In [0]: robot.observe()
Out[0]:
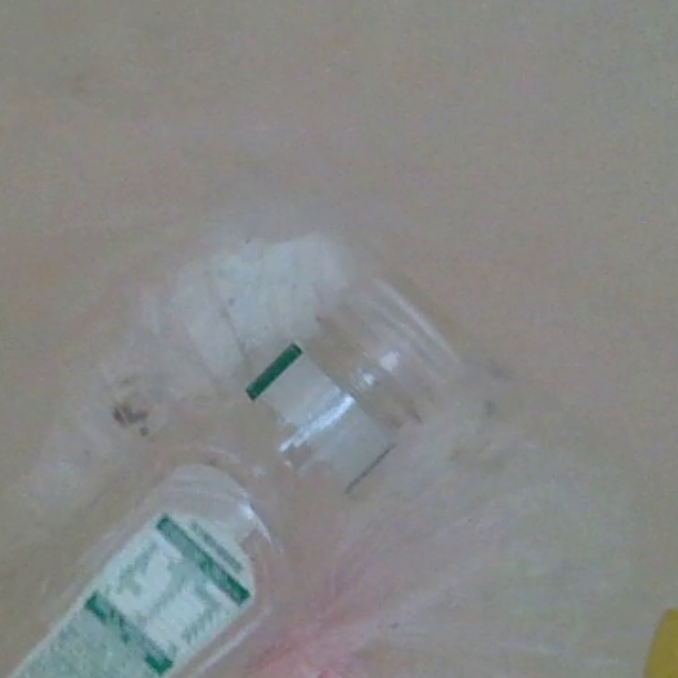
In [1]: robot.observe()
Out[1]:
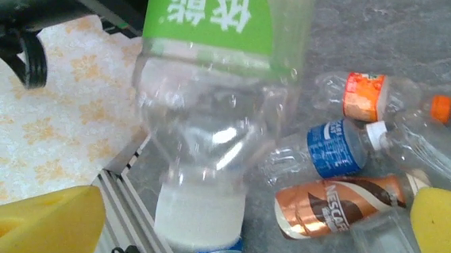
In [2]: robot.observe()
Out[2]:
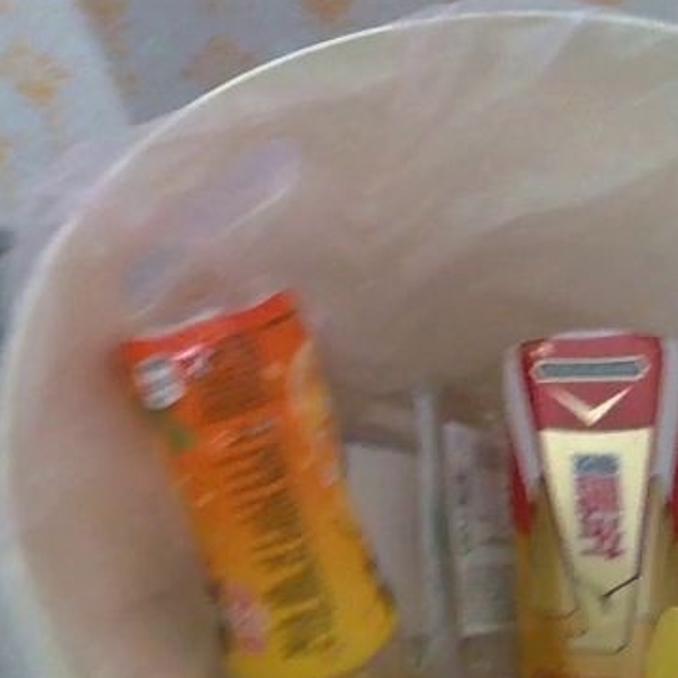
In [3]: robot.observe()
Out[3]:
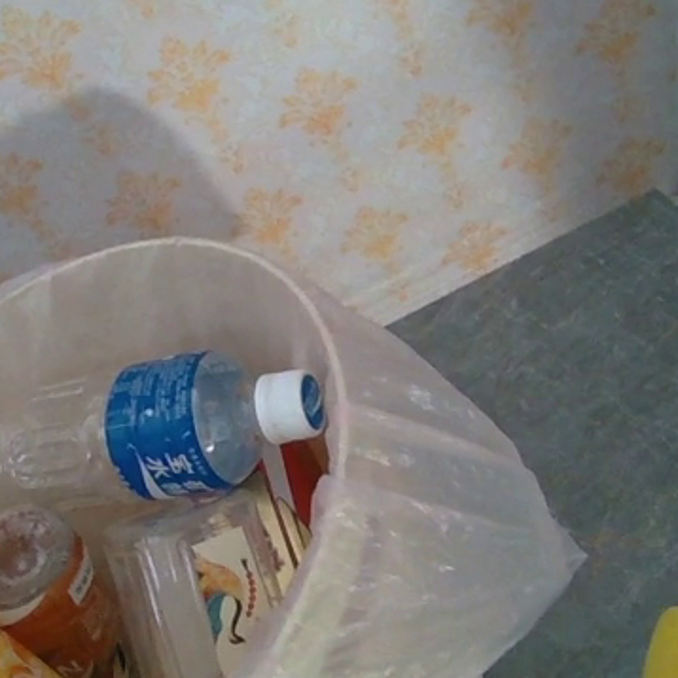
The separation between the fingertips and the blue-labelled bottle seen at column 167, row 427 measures 22.6 cm.
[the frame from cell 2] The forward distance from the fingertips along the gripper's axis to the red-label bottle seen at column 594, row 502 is 14.7 cm.
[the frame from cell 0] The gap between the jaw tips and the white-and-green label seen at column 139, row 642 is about 9.7 cm.
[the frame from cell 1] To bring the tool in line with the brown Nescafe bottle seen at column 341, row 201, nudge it right.
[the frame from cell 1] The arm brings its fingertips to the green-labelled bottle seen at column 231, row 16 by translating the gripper 0.8 cm to the left, 4.9 cm up and 2.8 cm forward.
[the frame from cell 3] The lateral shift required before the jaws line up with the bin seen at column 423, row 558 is 4.3 cm to the right.
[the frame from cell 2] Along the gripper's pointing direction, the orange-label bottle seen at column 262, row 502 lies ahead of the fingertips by 11.7 cm.
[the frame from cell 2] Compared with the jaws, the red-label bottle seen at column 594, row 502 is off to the right.
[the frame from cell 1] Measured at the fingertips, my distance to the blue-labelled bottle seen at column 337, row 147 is 27.0 cm.
